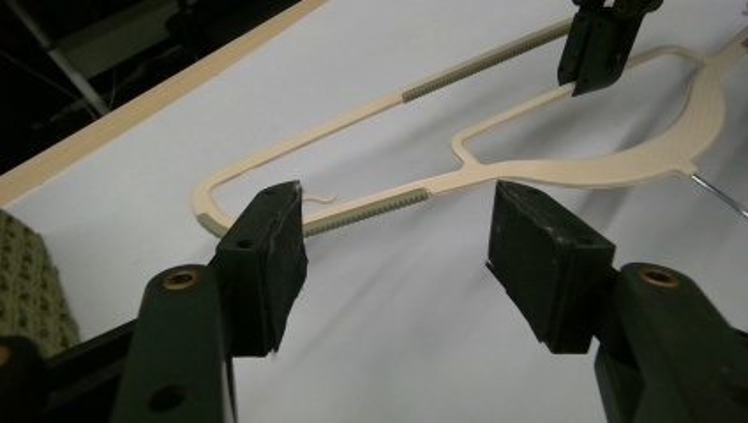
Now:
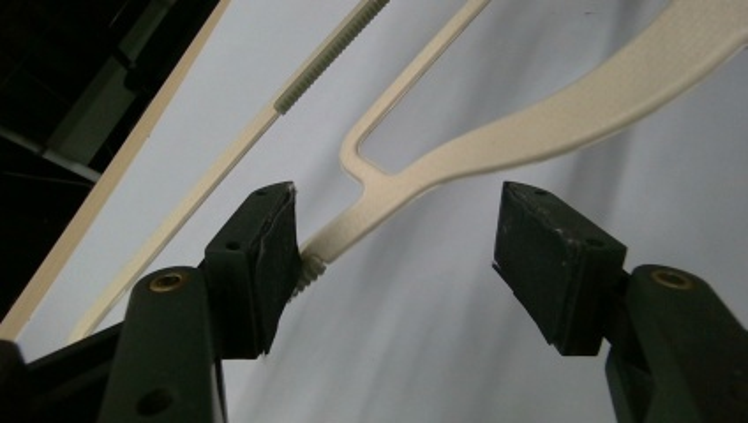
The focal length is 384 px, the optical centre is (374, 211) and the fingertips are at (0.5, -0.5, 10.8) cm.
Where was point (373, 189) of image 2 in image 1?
[467, 168]
